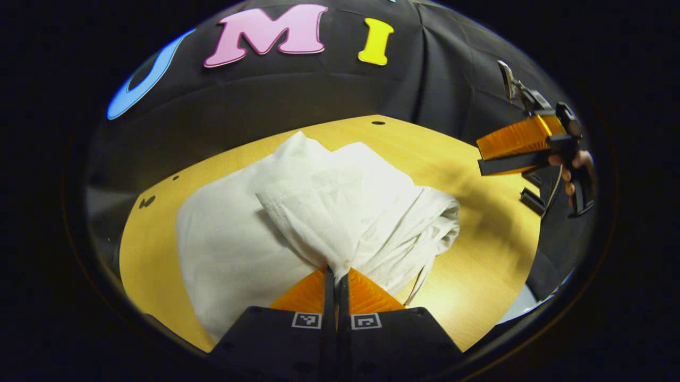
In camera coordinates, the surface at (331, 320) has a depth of 6.1 cm.
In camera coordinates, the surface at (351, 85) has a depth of 49.8 cm.
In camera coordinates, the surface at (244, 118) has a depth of 40.9 cm.
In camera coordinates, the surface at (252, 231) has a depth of 15.9 cm.
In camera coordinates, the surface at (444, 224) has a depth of 17.5 cm.
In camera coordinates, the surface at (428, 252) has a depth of 15.6 cm.
